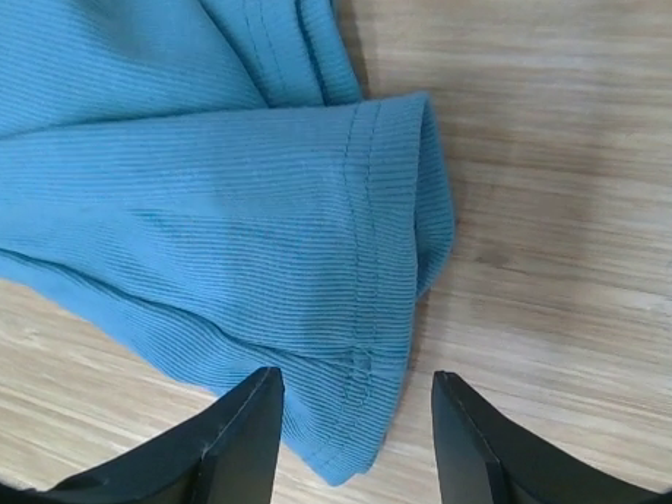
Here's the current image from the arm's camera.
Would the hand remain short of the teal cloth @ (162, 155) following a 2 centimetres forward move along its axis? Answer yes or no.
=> Yes
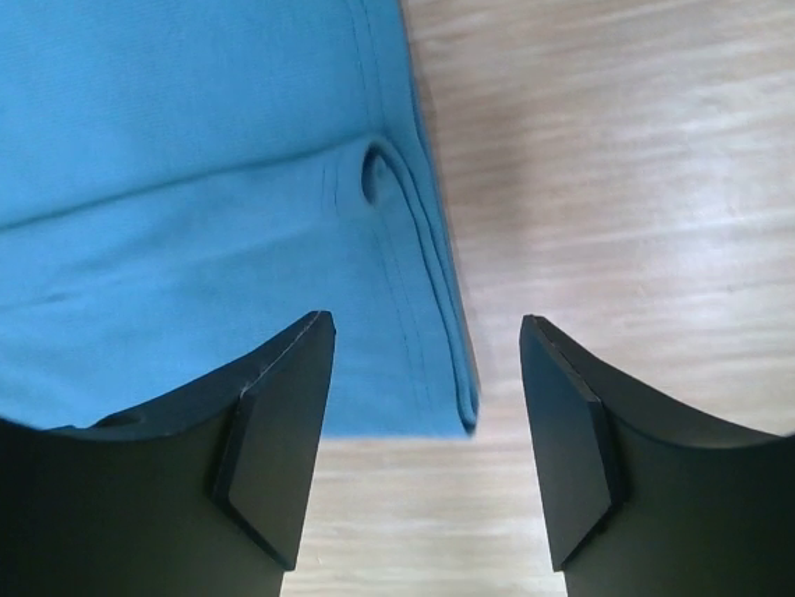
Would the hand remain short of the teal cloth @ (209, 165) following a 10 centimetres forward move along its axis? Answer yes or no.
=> No
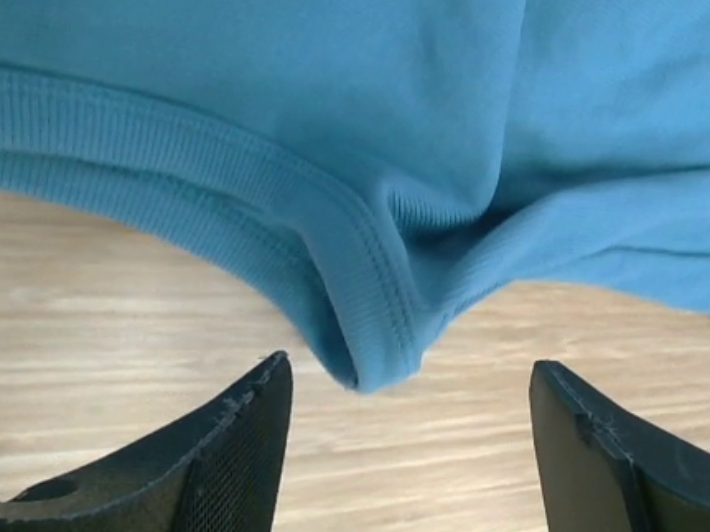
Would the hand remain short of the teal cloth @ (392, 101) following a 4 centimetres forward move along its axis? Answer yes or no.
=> Yes
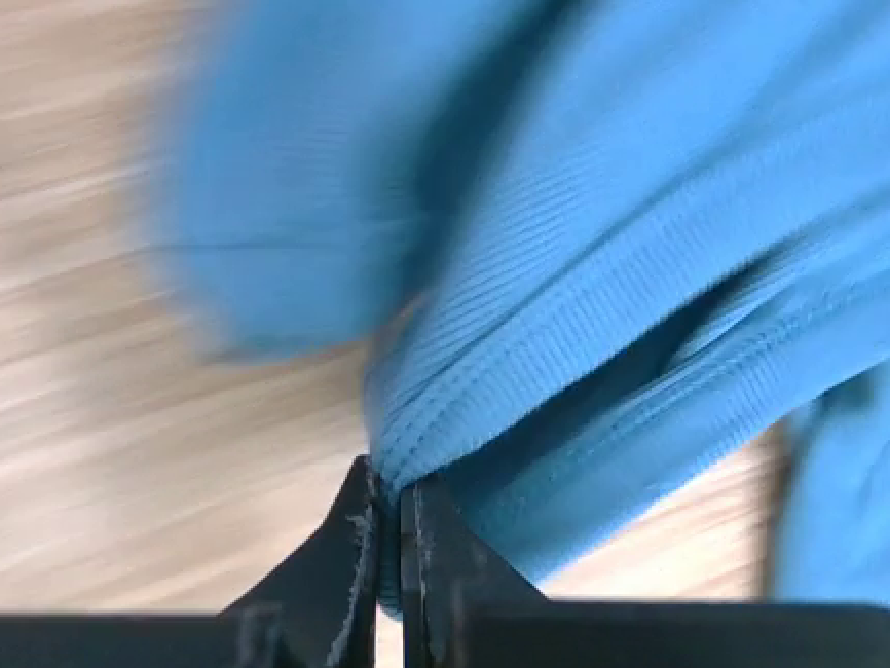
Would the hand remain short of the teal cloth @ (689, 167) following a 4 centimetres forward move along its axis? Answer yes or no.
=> Yes
